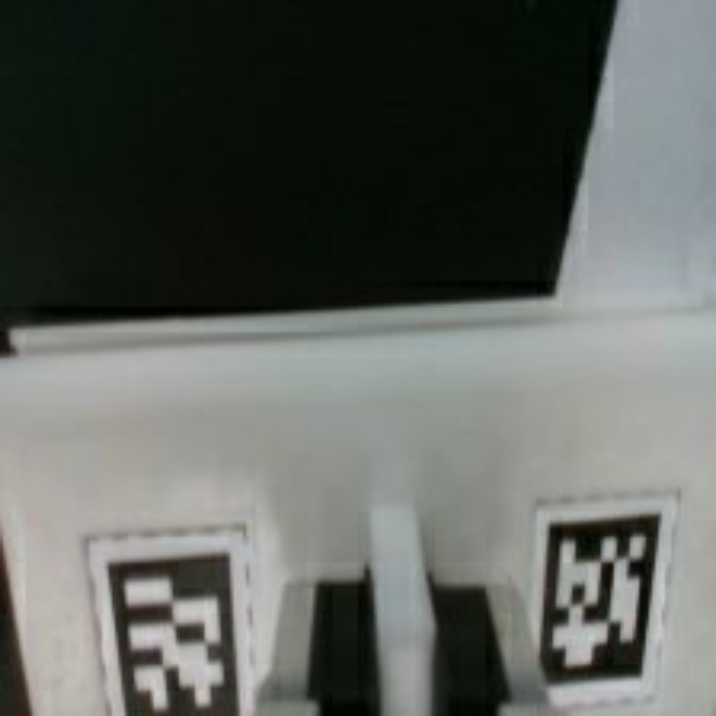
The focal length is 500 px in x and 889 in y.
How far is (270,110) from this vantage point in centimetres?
8.4

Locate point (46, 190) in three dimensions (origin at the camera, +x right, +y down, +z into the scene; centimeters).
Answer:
(-5.3, -1.5, 8.4)

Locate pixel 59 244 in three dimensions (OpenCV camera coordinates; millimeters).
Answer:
(-52, -10, 86)

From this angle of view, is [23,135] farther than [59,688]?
No

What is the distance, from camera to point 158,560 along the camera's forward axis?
4.17 inches

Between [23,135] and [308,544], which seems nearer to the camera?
[23,135]

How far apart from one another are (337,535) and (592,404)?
0.183 ft

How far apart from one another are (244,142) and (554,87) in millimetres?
53

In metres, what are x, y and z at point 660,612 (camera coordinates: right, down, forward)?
(0.068, 0.034, 0.117)

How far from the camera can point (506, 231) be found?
0.300 feet

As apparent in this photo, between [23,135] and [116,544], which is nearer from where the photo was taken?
[23,135]

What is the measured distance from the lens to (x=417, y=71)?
85 mm

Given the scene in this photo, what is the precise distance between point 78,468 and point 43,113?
0.040 metres

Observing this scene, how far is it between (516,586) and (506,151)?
0.183 ft

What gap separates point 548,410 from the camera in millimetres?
106

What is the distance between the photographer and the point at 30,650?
0.108 m

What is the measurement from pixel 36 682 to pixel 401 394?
86mm

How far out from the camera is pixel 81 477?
0.102 meters

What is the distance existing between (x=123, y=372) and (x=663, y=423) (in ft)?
0.365

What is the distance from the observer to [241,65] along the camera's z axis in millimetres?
82

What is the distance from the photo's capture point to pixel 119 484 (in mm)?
103
